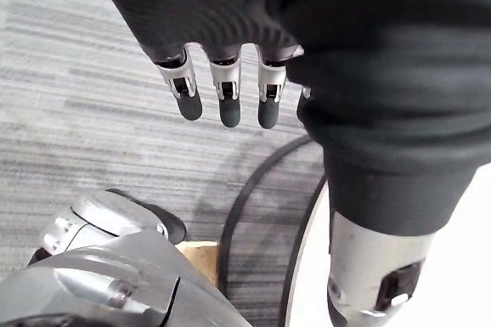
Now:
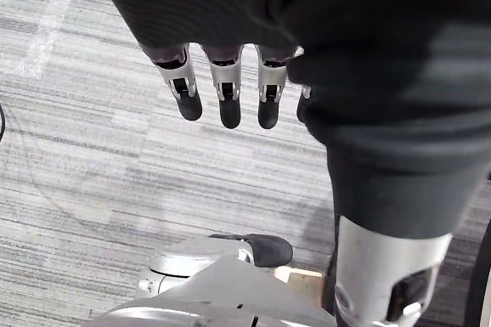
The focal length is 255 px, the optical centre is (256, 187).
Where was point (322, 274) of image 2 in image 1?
[217, 243]
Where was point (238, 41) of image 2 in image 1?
on the gripper
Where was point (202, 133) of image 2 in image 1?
[67, 109]
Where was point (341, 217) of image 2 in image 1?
on the gripper
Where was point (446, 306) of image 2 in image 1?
hidden
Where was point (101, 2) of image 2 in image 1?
out of view
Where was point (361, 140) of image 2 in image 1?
on the gripper
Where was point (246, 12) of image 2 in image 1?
on the gripper
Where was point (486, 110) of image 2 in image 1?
on the gripper
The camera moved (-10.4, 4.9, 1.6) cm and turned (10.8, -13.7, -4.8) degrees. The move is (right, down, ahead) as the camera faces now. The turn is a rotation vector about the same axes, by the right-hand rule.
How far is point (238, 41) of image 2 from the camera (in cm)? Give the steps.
Match in image 1: it moves with the camera, so can't triangulate
Depth by eye: about 8.8 cm
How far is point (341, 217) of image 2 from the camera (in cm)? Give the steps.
Match in image 1: it moves with the camera, so can't triangulate
Depth by eye: about 7.0 cm
